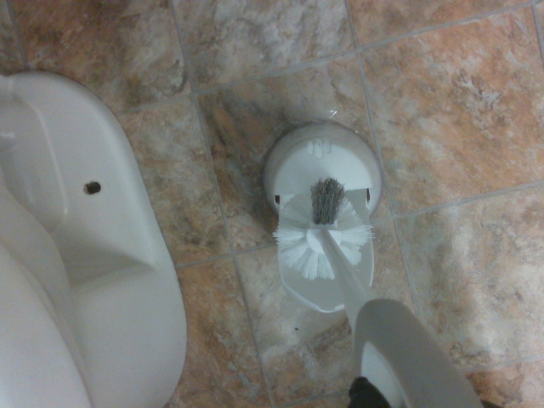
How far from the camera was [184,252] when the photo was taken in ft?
2.016

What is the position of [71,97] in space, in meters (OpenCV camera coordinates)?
(-0.228, -0.115, 0.590)

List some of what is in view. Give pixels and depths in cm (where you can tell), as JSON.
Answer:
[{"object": "tiled floor", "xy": [450, 111], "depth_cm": 56.9}, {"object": "toilet brush", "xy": [319, 235]}]

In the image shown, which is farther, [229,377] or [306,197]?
[229,377]

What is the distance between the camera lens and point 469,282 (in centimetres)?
58.4

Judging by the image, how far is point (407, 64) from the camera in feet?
1.865

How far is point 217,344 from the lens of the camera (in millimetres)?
621

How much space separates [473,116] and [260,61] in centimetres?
24.2

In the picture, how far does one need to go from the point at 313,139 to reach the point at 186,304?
286mm

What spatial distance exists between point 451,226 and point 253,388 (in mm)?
301

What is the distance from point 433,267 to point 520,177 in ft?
0.446

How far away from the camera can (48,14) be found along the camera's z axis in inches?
23.66

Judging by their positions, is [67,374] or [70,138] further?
[70,138]

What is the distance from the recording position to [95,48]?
600 mm

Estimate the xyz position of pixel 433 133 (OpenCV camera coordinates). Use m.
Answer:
(0.178, -0.073, 0.573)

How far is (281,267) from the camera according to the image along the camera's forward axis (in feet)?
1.500

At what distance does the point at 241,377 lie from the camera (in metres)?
0.622

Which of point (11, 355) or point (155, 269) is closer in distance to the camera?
point (11, 355)
